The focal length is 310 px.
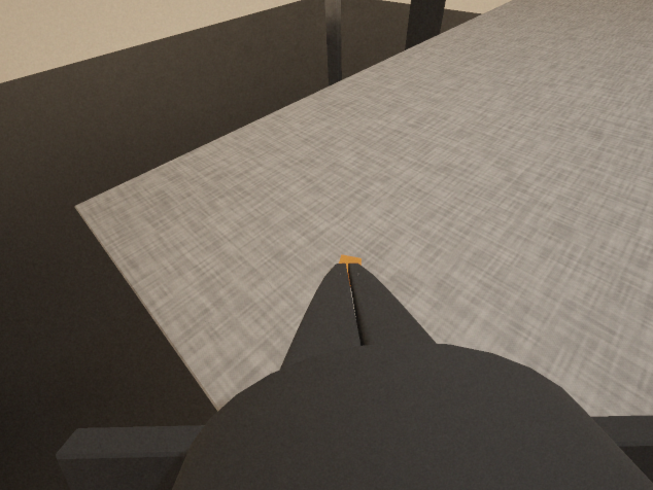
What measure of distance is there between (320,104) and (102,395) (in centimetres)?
114.8

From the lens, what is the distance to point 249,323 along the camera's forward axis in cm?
30.1

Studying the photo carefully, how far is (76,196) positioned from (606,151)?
226.4cm

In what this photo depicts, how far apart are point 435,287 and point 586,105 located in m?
0.52

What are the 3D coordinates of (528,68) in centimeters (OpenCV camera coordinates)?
(44.3, -38.6, 67.4)

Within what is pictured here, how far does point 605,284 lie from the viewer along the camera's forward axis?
30.9 centimetres

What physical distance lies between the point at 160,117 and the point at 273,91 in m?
0.92

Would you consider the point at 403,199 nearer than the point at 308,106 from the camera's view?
Yes

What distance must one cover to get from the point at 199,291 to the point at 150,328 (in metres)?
1.04

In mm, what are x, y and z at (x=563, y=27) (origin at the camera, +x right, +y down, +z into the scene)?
(654, -599, 848)

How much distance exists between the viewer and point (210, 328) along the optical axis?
11.81 inches

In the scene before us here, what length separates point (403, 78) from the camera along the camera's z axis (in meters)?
0.67

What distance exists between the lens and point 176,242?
380 millimetres

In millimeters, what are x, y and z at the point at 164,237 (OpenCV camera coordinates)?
(-202, -10, 387)

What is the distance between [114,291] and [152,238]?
1.16 metres

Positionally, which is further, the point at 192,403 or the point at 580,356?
the point at 192,403

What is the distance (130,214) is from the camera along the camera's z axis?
41.9 centimetres

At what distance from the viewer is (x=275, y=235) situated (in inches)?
14.92

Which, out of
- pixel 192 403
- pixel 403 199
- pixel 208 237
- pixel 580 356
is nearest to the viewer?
pixel 580 356

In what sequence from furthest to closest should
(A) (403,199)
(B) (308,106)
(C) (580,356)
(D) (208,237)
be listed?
(B) (308,106)
(A) (403,199)
(D) (208,237)
(C) (580,356)

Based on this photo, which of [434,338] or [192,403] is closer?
[434,338]

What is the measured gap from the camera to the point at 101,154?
2055 mm

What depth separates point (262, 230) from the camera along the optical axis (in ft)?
1.27
